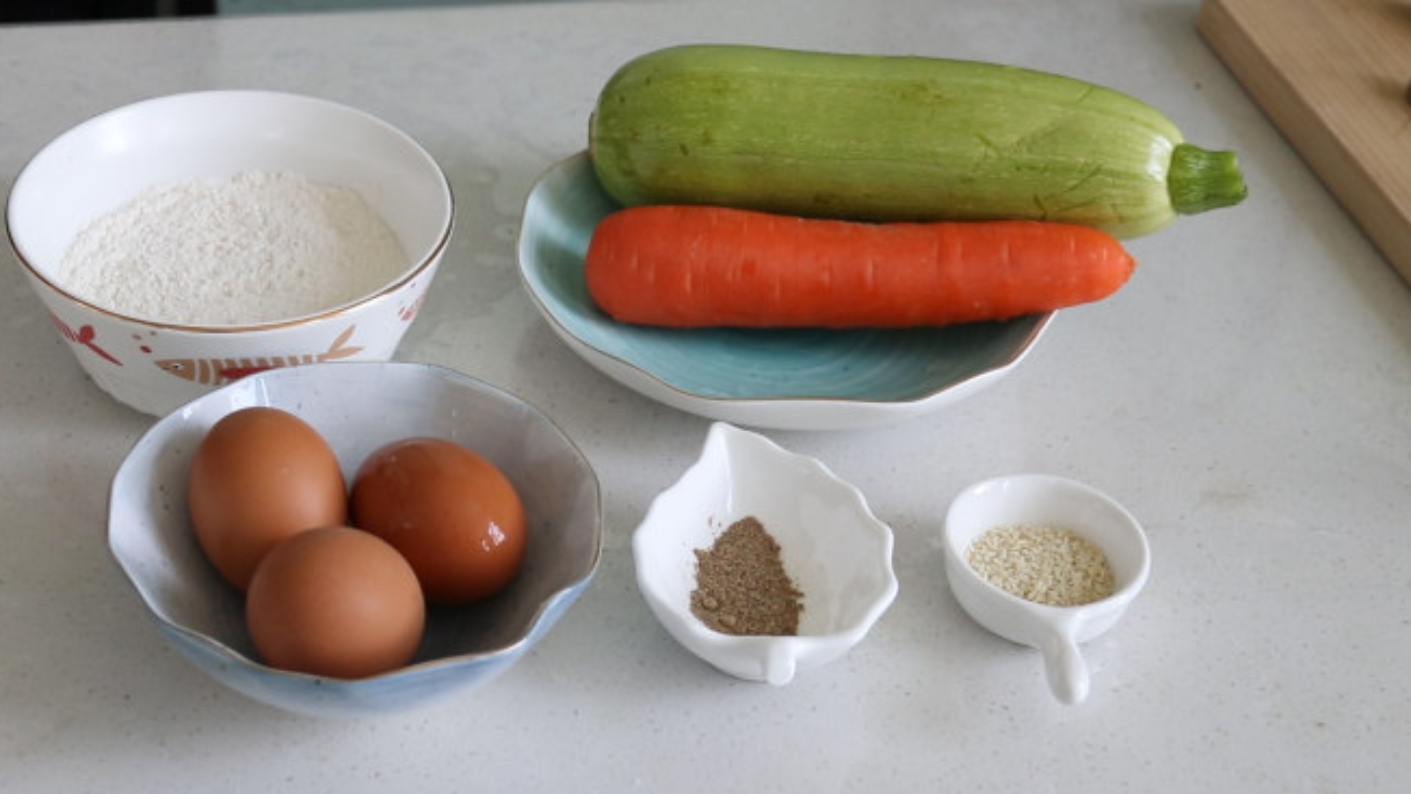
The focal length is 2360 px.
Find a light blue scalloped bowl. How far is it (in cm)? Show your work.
Position in the image: (752, 353)
Edges: (522, 275), (990, 384)
Apparent span = √((990 - 522)² + (384 - 275)²) = 481 px
Actual span ≈ 15.2 cm
Distance from the camera = focal length · actual span / apparent span = 2360 · 15.2 / 481 = 74.6 cm
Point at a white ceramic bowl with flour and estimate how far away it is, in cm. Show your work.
Position in the image: (198, 239)
Edges: (20, 256), (449, 221)
Apparent span = √((449 - 20)² + (256 - 221)²) = 430 px
Actual span ≈ 13.3 cm
Distance from the camera = focal length · actual span / apparent span = 2360 · 13.3 / 430 = 73.0 cm
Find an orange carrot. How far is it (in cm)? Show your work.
Position in the image: (838, 269)
Edges: (587, 269), (1128, 269)
Apparent span = 1128 - 587 = 541 px
Actual span ≈ 16.9 cm
Distance from the camera = focal length · actual span / apparent span = 2360 · 16.9 / 541 = 73.7 cm
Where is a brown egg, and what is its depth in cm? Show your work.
Position in the image: (260, 487)
Edges: (208, 557), (308, 425)
Apparent span = √((308 - 208)² + (557 - 425)²) = 166 px
Actual span ≈ 4.3 cm
Distance from the camera = focal length · actual span / apparent span = 2360 · 4.3 / 166 = 61.1 cm
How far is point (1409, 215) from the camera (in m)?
0.79
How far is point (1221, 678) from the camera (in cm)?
65.2
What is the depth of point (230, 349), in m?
0.67
